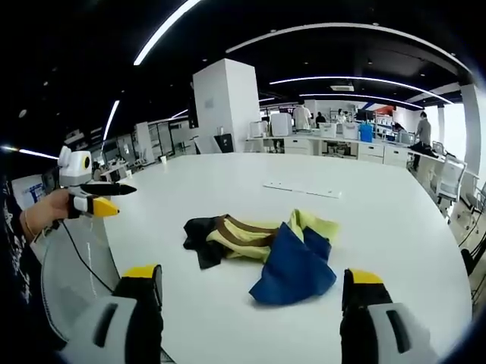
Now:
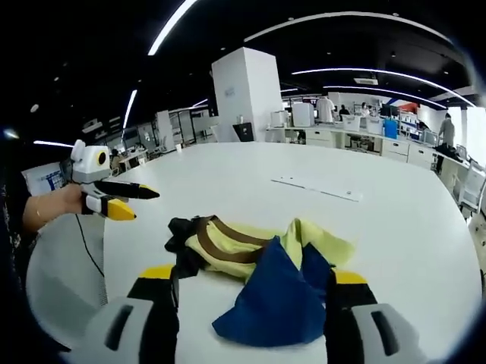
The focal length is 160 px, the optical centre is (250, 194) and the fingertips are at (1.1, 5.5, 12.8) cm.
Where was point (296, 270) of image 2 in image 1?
[303, 243]
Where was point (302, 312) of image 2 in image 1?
[313, 271]
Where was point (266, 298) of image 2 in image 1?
[285, 266]
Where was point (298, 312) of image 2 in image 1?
[310, 272]
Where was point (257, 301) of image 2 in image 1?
[278, 271]
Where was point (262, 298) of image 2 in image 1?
[282, 268]
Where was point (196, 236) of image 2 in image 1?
[217, 231]
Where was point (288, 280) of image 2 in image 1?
[299, 252]
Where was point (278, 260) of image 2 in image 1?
[288, 238]
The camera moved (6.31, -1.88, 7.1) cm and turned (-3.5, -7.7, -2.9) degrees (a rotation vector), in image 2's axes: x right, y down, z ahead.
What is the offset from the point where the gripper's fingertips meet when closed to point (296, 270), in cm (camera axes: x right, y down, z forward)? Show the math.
Same point in image 1: (303, 243)
Lens distortion: too large to triangulate
Estimated depth: about 17.6 cm
Right of the camera: about 5.8 cm
Down from the camera: about 9.4 cm
Offset = (right, down, depth) - fingertips = (5.8, 9.4, 17.6) - (1.1, 5.5, 12.8) = (4.7, 3.9, 4.8) cm
If I closed now, would that point be between the fingertips? no
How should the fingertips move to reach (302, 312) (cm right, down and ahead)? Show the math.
Same point in image 1: (313, 271)
Lens distortion: too large to triangulate
Estimated depth: about 13.6 cm
Right of the camera: about 5.9 cm
Down from the camera: about 13.2 cm
Offset = (right, down, depth) - fingertips = (5.9, 13.2, 13.6) - (1.1, 5.5, 12.8) = (4.8, 7.7, 0.8) cm
If I closed now, would that point be between the fingertips? no
